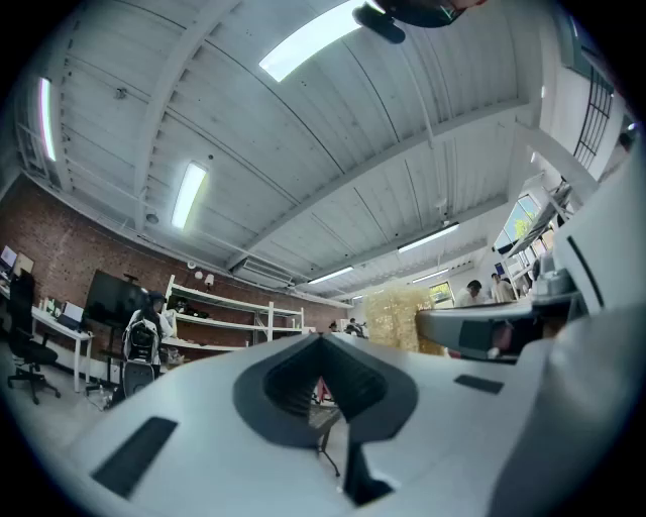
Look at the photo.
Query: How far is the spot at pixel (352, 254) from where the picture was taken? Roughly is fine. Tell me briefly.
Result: About 3.4 meters from the camera.
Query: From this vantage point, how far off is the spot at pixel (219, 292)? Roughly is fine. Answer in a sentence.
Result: It's about 2.9 meters away.
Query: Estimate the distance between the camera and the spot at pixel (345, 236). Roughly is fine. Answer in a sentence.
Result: It's roughly 2.8 meters from the lens.
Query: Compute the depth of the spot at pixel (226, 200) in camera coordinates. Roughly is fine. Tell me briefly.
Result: Roughly 1.8 meters.
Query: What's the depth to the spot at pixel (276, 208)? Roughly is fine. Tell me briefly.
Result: Roughly 2.1 meters from the viewpoint.
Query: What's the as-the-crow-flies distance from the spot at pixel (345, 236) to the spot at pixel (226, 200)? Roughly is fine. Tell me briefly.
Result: Around 2.0 meters, point to point.
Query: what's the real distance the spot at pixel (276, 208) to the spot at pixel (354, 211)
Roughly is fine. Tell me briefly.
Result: 1.2 meters
